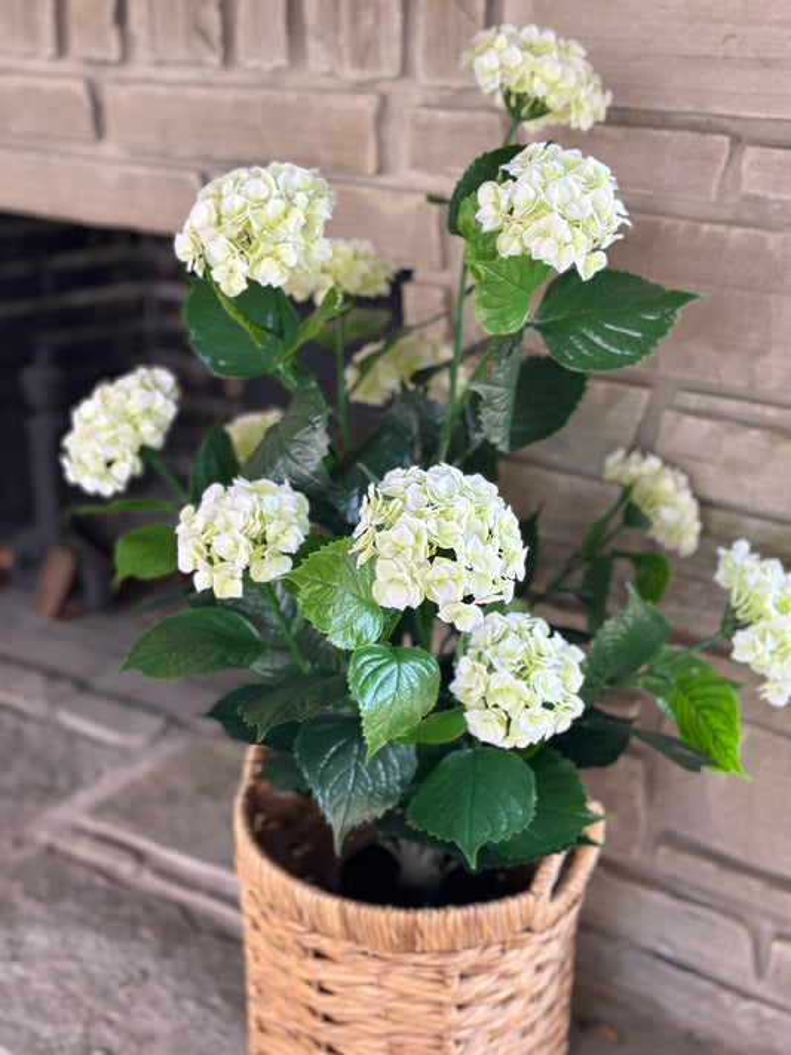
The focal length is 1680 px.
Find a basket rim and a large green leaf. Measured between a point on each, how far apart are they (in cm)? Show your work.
Basket rim: at (399, 917), depth ≈ 144.2 cm
Large green leaf: at (606, 318), depth ≈ 142.4 cm
Gap across the image ≈ 54.1 cm
Depth gap = 144.2 − 142.4 = 1.8 cm
Total distance = √(gap across the image² + depth gap²) = √(54.1² + 1.8²) = 54.1 cm
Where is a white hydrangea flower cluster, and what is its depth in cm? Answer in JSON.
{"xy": [440, 542], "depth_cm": 126.0}
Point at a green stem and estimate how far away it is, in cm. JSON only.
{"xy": [454, 367], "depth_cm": 146.6}
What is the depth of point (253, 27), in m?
1.767
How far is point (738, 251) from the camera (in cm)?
154.9
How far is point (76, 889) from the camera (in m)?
1.971
